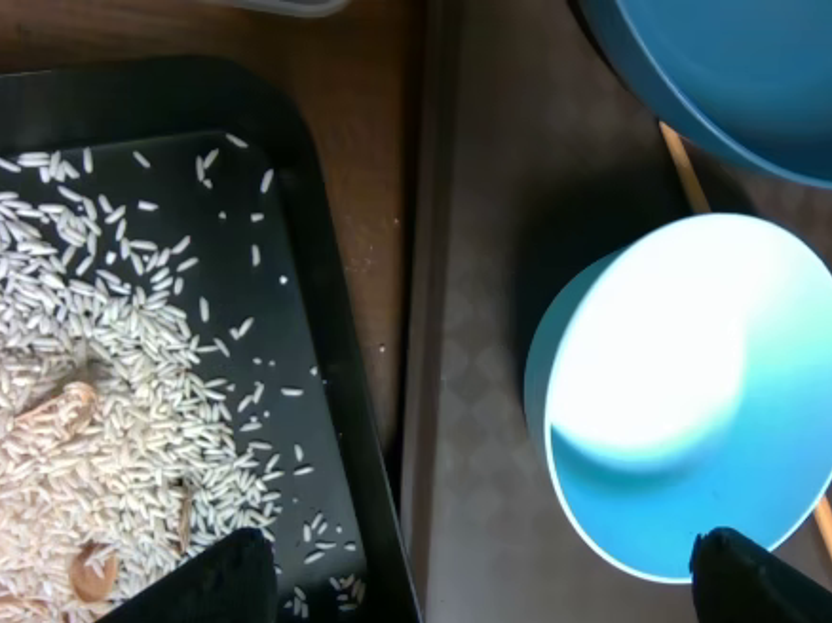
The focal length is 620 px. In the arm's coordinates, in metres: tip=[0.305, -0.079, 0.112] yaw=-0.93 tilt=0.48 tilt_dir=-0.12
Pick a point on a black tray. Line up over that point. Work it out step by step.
Black tray: at (158, 105)
Going straight down, the gripper lands at: (373, 425)
Offset right in the picture ~ -0.054 m
Offset up in the picture ~ 0.088 m
Picture right, in the arm's axes = (cos(yaw), sin(yaw)) = (cos(-0.93), sin(-0.93)) = (0.598, -0.802)
Picture up, in the arm's axes = (-sin(yaw), cos(yaw)) = (0.802, 0.598)
Move = offset right * picture right + offset up * picture up = -0.054 * (0.598, -0.802) + 0.088 * (0.802, 0.598) = (0.038, 0.096) m
New position = tip + move = (0.305, -0.079) + (0.038, 0.096) = (0.343, 0.017) m
Length of the move = sqrt(0.038**2 + 0.096**2) = 0.103 m
Lined up already (within 0.02 m)? 0.103 >= 0.02, so no
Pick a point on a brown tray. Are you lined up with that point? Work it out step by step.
Brown tray: at (546, 171)
Going straight down, the gripper lands at: (373, 425)
Offset right in the picture ~ 0.066 m
Offset up in the picture ~ 0.080 m
Picture right, in the arm's axes = (cos(yaw), sin(yaw)) = (cos(-0.93), sin(-0.93)) = (0.598, -0.802)
Picture up, in the arm's axes = (-sin(yaw), cos(yaw)) = (0.802, 0.598)
Move = offset right * picture right + offset up * picture up = 0.066 * (0.598, -0.802) + 0.080 * (0.802, 0.598) = (0.104, -0.005) m
New position = tip + move = (0.305, -0.079) + (0.104, -0.005) = (0.409, -0.084) m
Length of the move = sqrt(0.104**2 + (-0.005)**2) = 0.104 m
Lined up (within 0.02 m)? 0.104 >= 0.02, so no
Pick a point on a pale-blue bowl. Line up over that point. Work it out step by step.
Pale-blue bowl: at (690, 378)
Going straight down, the gripper lands at: (373, 425)
Offset right in the picture ~ 0.125 m
Offset up in the picture ~ 0.004 m
Picture right, in the arm's axes = (cos(yaw), sin(yaw)) = (cos(-0.93), sin(-0.93)) = (0.598, -0.802)
Picture up, in the arm's axes = (-sin(yaw), cos(yaw)) = (0.802, 0.598)
Move = offset right * picture right + offset up * picture up = 0.125 * (0.598, -0.802) + 0.004 * (0.802, 0.598) = (0.078, -0.098) m
New position = tip + move = (0.305, -0.079) + (0.078, -0.098) = (0.383, -0.177) m
Length of the move = sqrt(0.078**2 + (-0.098)**2) = 0.125 m
Lined up already (within 0.02 m)? 0.125 >= 0.02, so no
